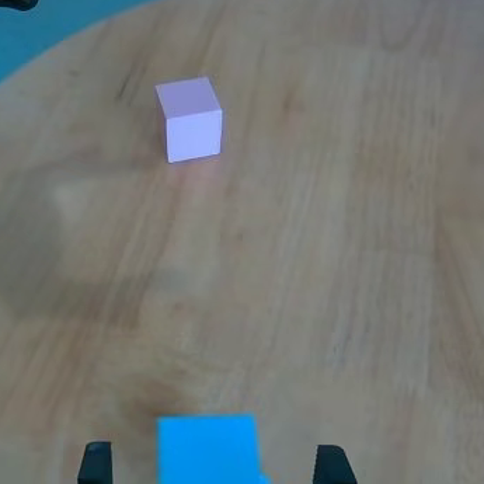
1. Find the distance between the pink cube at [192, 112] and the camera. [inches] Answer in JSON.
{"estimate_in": 11.4}
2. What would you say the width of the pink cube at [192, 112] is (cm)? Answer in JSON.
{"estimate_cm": 3.1}
